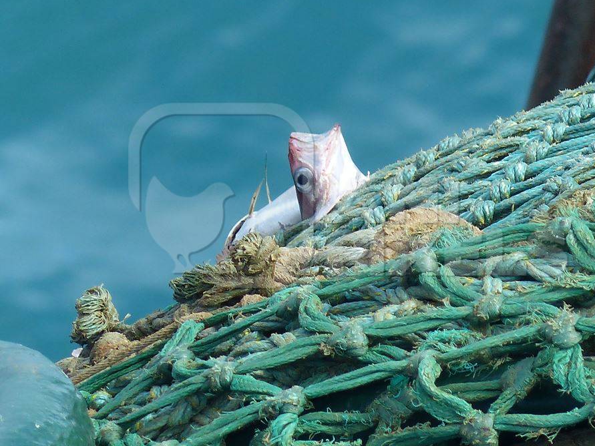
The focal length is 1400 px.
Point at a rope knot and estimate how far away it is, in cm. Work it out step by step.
Pixel: (93, 315)
Edges: (81, 344), (105, 290)
Apparent size = √((105 − 81)² + (344 − 290)²) = 59 px
Actual size ≈ 10.0 cm
Depth = focal length × actual size / apparent size = 1400 × 10.0 / 59 = 237.3 cm
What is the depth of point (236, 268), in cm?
223.2
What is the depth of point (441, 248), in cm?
203.7
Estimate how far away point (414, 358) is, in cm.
186.9
